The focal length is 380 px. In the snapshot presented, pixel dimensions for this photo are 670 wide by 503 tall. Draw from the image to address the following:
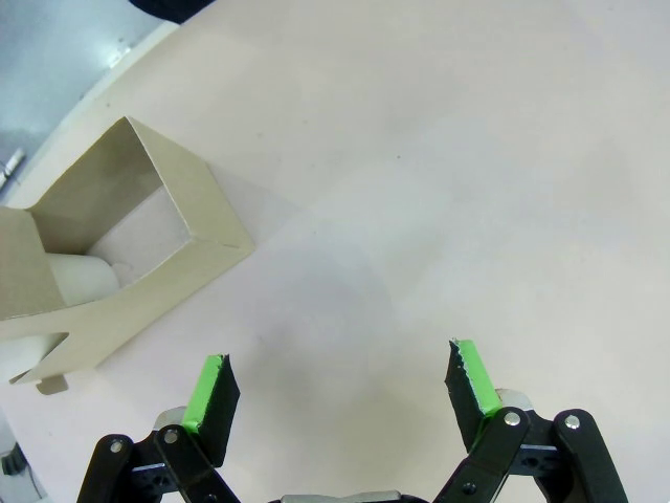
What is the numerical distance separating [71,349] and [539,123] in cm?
34.8

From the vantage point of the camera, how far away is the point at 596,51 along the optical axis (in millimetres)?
228

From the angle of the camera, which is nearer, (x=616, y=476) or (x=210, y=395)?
(x=616, y=476)

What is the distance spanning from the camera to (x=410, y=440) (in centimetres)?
22.9

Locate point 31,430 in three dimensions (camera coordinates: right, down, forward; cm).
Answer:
(-31.0, 17.7, 27.0)

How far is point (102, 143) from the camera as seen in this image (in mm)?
172

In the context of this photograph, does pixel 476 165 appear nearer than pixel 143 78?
Yes

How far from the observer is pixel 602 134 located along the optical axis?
0.225 m

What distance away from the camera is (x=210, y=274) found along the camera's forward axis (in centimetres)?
23.4

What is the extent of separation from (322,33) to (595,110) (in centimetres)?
21.8

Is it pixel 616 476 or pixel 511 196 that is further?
pixel 511 196

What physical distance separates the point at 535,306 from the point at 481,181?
90mm

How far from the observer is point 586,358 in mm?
216

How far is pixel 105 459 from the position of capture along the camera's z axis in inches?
3.16

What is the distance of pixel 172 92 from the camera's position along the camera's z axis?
271 millimetres

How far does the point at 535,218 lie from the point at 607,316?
0.295ft

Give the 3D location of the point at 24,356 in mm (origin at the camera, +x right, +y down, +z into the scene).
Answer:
(-168, 54, 151)

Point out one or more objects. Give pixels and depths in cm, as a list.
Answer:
- cardboard carrier (116, 253): 26.5 cm
